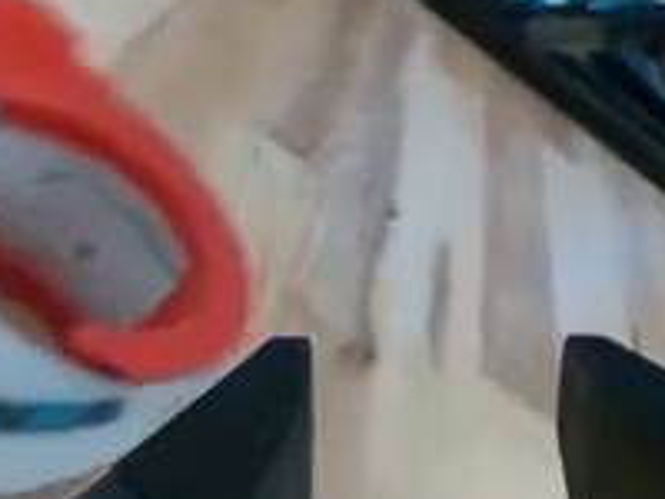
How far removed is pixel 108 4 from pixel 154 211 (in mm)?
203

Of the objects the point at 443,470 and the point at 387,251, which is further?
the point at 387,251

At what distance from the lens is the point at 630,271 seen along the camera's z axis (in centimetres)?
60.5

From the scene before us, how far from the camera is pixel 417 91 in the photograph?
0.592 metres

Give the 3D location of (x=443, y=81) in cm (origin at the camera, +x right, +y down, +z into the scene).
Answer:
(6.5, -9.9, 62.9)

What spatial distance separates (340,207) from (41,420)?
0.792ft

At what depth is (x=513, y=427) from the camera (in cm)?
41.0

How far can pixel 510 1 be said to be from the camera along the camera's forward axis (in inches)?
29.11

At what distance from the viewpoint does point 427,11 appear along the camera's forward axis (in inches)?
27.75

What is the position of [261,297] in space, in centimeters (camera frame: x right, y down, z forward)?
(-2.4, 1.6, 36.6)

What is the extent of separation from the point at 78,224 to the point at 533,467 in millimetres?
204

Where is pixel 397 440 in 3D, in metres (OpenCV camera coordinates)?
(0.021, 0.062, 0.358)

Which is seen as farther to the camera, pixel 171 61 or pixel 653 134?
pixel 653 134

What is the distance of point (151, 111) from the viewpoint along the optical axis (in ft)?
1.330

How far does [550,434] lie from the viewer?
424mm

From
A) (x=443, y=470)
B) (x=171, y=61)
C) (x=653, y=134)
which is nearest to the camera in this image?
(x=443, y=470)

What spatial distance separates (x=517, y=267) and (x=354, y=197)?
0.327 feet

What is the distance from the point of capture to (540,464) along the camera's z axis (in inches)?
15.85

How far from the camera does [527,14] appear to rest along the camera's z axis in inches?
28.81

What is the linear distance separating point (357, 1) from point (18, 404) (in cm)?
46.3

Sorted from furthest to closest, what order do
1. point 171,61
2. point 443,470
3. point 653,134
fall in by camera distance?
point 653,134 → point 171,61 → point 443,470

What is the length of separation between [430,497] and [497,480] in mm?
39
